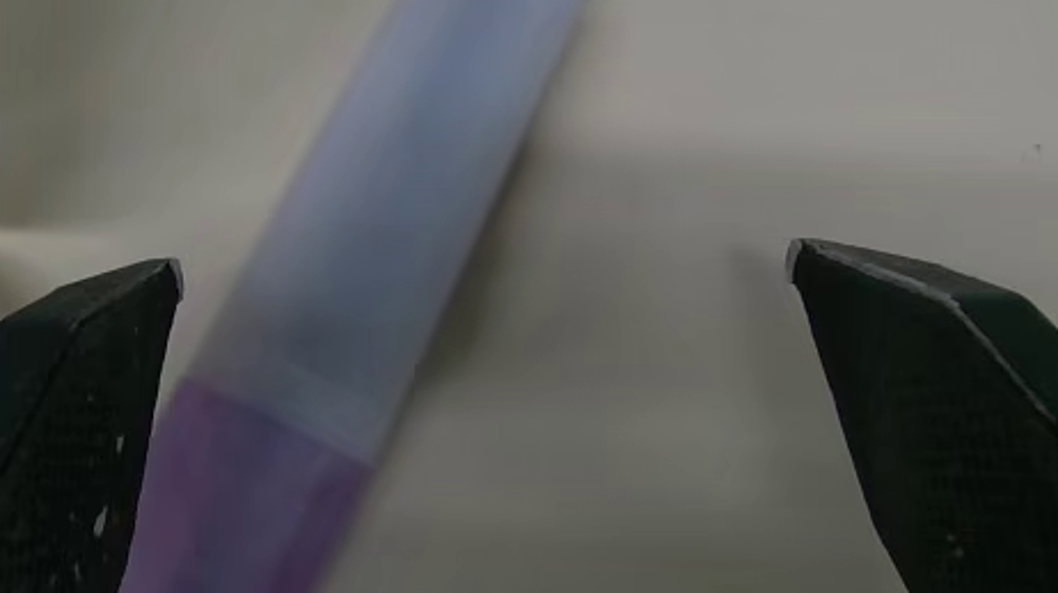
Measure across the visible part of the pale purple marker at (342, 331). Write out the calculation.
Actual size ≈ 2.8 cm
Edge pixels: (236, 279), (415, 368)
Size in the image = √((415 - 236)² + (368 - 279)²) = 200 px
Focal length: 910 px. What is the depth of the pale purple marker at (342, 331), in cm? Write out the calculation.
Depth = focal length × actual size / size in the image = 910 × 2.8 / 200 = 12.7 cm
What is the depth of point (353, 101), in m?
0.139
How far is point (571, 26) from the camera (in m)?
0.146
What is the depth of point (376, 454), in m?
0.119
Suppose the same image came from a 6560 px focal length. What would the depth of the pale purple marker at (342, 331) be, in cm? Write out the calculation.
Depth = focal length × actual size / size in the image = 6560 × 2.8 / 200 = 91.8 cm
